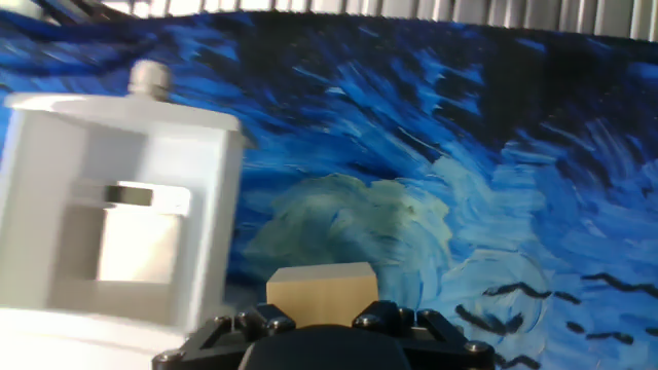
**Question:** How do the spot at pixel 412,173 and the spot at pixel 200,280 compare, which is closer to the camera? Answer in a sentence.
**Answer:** It looks like the spot at pixel 200,280 is nearer.

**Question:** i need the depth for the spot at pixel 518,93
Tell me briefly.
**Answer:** 20.1 inches.

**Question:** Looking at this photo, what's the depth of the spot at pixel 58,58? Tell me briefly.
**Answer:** Somewhere near 20.5 inches.

